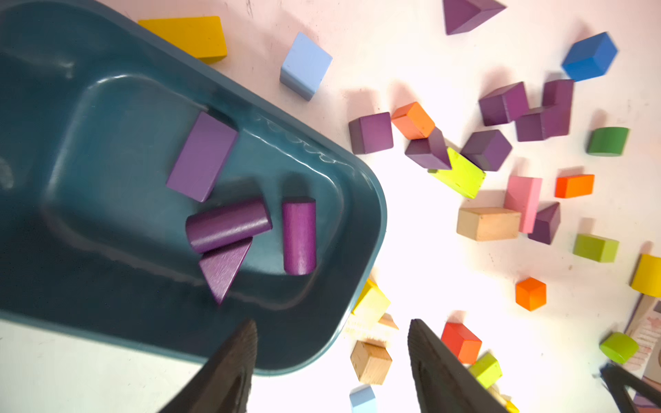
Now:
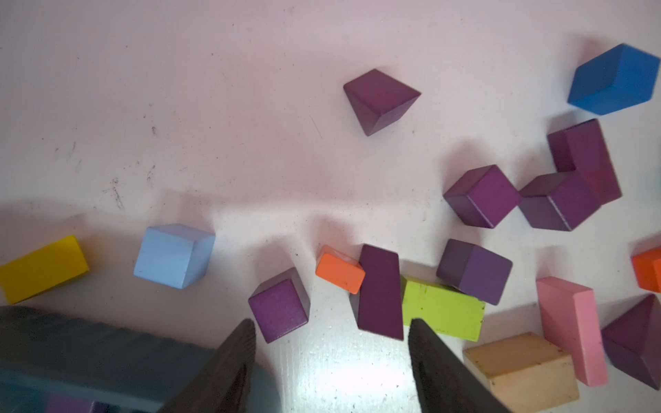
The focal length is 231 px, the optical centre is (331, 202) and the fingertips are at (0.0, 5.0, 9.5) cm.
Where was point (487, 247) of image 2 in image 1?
[503, 134]
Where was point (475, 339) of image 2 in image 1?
[474, 196]
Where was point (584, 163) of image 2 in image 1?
[560, 104]
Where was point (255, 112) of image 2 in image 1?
out of view
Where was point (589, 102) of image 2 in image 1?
[574, 67]
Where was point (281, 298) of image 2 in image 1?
[380, 125]
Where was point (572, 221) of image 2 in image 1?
[546, 134]
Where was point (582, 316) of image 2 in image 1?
[533, 193]
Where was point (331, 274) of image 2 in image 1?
[415, 118]
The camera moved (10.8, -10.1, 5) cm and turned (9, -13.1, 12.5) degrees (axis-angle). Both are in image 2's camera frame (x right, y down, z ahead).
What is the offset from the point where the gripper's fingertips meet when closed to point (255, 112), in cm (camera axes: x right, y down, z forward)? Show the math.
Match in image 1: out of view, so can't triangulate
Depth by eye ≈ 17.4 cm
Right of the camera ≈ -5.7 cm
Down from the camera ≈ -6.4 cm
Offset = (right, down, depth) - fingertips = (-5.7, -6.4, 17.4) - (0.0, 5.0, 9.5) = (-5.7, -11.4, 7.9) cm
Would closing now pinch that exact spot? no
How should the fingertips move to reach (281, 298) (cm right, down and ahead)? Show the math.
Match in image 1: (380, 125)
Lens distortion: small, but non-square pixels can throw off triangulation
Depth by eye ≈ 14.4 cm
Right of the camera ≈ -3.1 cm
Down from the camera ≈ 5.6 cm
Offset = (right, down, depth) - fingertips = (-3.1, 5.6, 14.4) - (0.0, 5.0, 9.5) = (-3.1, 0.6, 4.9) cm
Would closing now pinch that exact spot? no
